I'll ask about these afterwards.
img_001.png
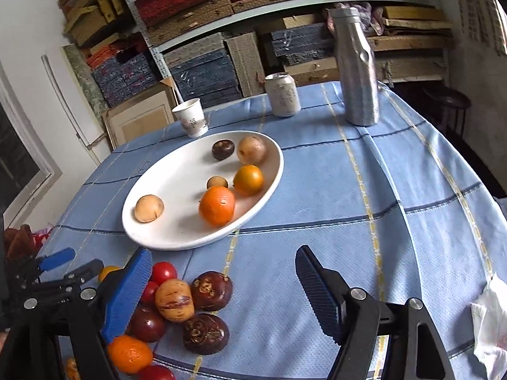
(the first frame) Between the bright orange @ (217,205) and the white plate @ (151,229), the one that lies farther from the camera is the white plate.
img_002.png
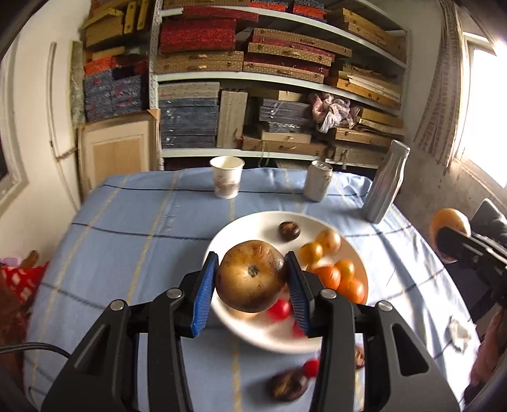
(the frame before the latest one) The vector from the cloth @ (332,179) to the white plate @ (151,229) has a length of 0.26 meters.
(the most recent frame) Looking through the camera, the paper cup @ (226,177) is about 0.42 meters away.
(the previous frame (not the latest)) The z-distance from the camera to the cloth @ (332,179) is 0.27 meters.
